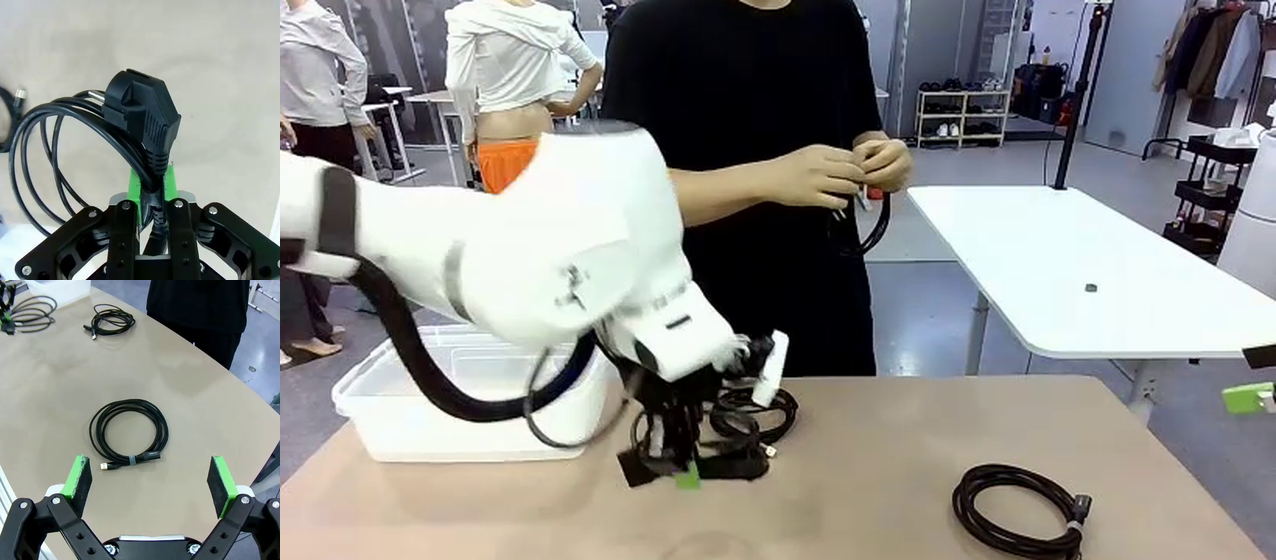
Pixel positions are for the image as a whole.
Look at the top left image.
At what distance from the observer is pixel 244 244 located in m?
0.077

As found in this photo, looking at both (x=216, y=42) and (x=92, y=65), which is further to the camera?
(x=92, y=65)

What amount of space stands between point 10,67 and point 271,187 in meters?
0.464

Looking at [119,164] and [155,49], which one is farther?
[119,164]

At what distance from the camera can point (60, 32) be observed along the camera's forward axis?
0.838 feet

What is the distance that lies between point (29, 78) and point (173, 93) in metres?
0.218

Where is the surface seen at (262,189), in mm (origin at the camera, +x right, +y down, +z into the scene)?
(193, 79, 290)

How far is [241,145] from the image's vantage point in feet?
0.893

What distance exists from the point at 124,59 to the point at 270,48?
19.3 cm

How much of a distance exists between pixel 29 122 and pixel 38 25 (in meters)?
0.191

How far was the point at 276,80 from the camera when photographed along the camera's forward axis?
0.759ft

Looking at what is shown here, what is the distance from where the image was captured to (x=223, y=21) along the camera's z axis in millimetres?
219

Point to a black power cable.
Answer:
[119,140]

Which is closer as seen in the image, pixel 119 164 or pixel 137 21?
pixel 137 21

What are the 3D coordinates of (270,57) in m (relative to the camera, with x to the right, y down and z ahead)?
(0.167, -0.108, 0.223)

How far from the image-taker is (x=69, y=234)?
0.093m

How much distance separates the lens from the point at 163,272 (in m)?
0.073

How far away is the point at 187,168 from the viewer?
0.298 meters
